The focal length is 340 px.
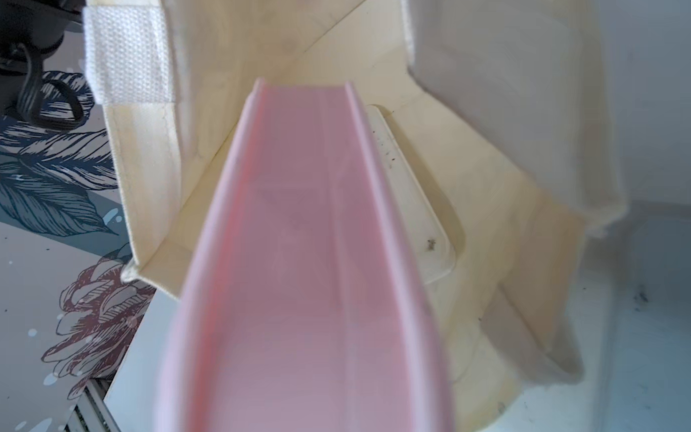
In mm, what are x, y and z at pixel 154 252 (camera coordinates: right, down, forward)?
(-93, 17, 152)

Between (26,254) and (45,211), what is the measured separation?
0.205ft

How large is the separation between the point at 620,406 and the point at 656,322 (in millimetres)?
54

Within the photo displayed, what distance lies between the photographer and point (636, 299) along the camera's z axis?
25.2cm

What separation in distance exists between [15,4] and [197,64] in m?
0.091

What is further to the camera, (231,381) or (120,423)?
(120,423)

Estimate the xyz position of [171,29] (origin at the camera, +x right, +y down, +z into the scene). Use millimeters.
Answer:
(-76, -76, 133)

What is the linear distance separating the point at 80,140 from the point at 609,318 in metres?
0.625

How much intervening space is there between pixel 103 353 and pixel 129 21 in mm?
605

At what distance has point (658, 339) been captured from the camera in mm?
241

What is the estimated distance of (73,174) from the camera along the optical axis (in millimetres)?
448

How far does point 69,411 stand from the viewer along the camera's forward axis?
0.511m

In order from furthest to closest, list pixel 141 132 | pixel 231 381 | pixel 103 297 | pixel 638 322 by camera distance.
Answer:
pixel 103 297
pixel 638 322
pixel 141 132
pixel 231 381

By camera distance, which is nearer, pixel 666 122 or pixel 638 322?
pixel 638 322

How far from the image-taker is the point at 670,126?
30.7cm

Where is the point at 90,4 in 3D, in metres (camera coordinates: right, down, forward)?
(-0.107, -0.083, 0.122)

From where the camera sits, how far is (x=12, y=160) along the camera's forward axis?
0.387m

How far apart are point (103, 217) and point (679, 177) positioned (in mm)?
673

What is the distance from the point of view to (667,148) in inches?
11.91

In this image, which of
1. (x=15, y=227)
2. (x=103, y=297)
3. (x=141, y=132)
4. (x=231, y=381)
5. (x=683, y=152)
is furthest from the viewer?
(x=103, y=297)

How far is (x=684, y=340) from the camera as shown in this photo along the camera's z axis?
237 millimetres

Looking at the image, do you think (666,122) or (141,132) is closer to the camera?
(141,132)

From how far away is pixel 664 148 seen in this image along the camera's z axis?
0.303 meters
